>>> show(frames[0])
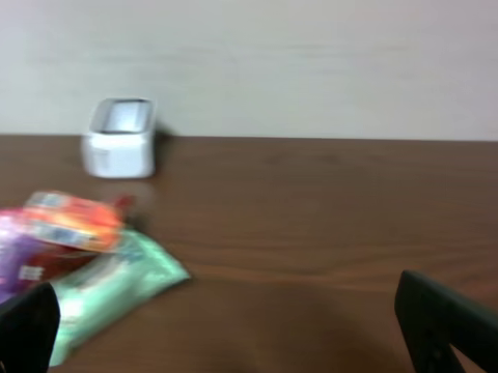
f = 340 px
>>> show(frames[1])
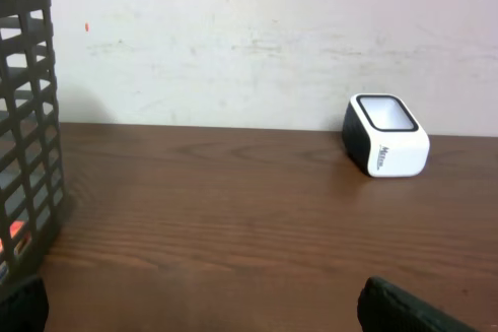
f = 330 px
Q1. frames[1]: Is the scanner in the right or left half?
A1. right

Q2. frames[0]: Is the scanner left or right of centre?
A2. left

